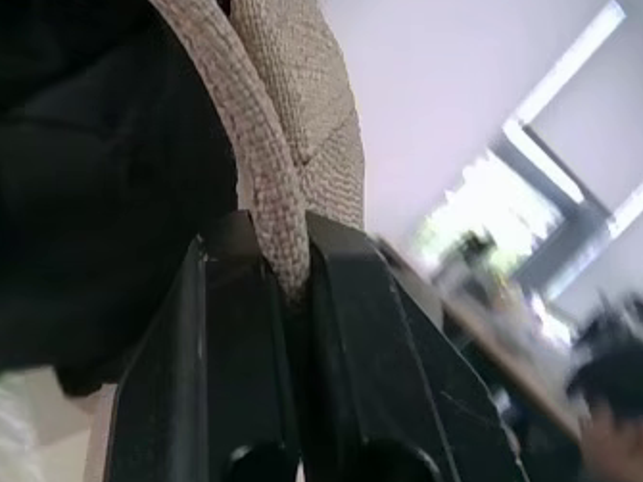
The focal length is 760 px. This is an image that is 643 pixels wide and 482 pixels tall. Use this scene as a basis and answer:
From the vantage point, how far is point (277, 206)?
8.0 cm

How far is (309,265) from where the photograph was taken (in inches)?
3.24

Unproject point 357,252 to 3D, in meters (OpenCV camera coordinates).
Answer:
(0.004, 0.001, 0.082)

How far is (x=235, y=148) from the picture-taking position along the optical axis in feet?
0.264

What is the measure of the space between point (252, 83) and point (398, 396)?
1.39 inches

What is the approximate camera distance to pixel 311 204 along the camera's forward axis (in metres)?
0.097

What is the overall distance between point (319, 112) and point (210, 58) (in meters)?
0.024

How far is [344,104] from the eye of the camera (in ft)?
0.369

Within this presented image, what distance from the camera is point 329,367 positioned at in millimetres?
68

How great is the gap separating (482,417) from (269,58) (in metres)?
0.047

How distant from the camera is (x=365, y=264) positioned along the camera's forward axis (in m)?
0.080

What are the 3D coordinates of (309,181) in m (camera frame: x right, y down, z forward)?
(-0.002, -0.008, 0.096)

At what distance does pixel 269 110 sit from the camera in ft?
0.263

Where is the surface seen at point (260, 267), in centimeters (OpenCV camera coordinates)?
(-0.6, 0.3, 7.9)

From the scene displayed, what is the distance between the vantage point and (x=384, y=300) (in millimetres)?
75

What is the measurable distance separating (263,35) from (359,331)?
1.50 inches
